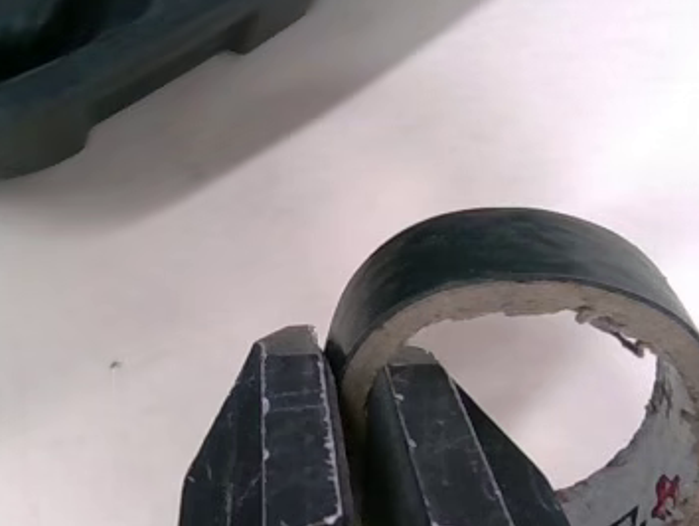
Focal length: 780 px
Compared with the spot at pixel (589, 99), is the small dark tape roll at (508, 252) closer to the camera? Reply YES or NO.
YES.
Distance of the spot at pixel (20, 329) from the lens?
13.3 centimetres.
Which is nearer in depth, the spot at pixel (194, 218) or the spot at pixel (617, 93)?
The spot at pixel (194, 218).
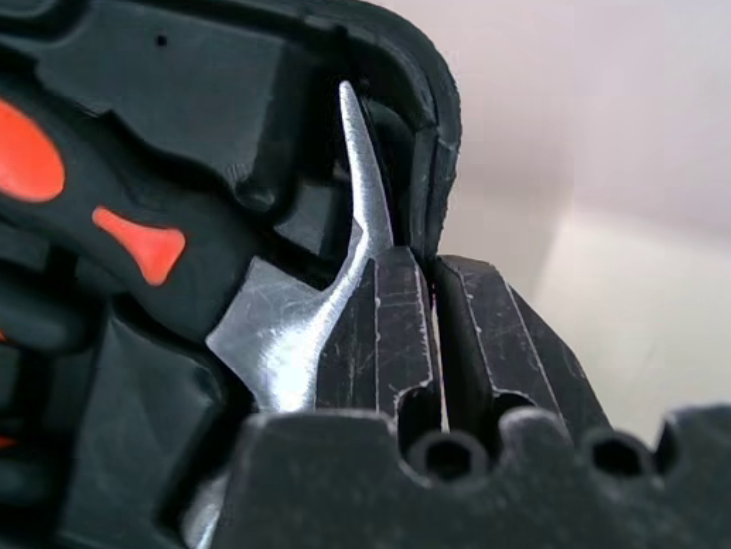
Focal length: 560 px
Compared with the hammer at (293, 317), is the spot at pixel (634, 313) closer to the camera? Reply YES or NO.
NO.
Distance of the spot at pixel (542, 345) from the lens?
7.5 centimetres.
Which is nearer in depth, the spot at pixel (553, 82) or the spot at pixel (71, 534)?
The spot at pixel (71, 534).
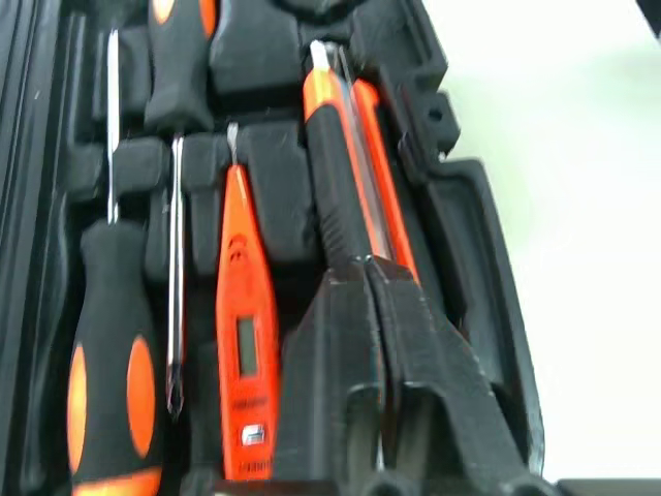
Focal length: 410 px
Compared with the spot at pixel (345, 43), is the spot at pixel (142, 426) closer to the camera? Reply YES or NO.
YES.
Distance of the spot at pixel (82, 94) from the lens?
15.4 centimetres.
